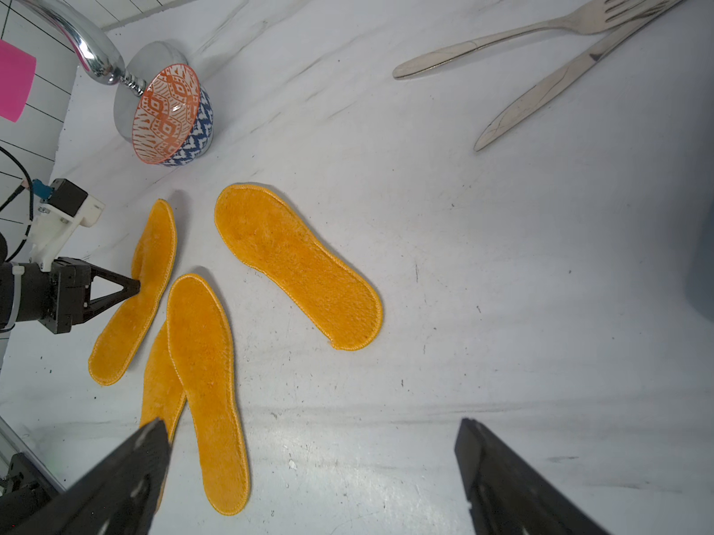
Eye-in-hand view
To get the fork located at (x=591, y=19) onto the orange insole located at (x=264, y=232), is the required image direction down or up?
Answer:
Down.
Thinking about the fork located at (x=591, y=19), would the orange patterned bowl located at (x=172, y=125) need to go farther away from the camera or closer to the camera to end up in the same spot?
Answer:
Closer.
To reach the fork located at (x=591, y=19), which way would the orange insole located at (x=264, y=232) need to slide across the image, right or left?
Answer:
Right.
Which horizontal direction does the fork located at (x=591, y=19) take toward the orange patterned bowl located at (x=172, y=125) in this image, right or left?
Answer:
Left.
can you tell me if the orange patterned bowl located at (x=172, y=125) is down or up from the orange insole located at (x=264, y=232) in the picture?
Answer:
Up.
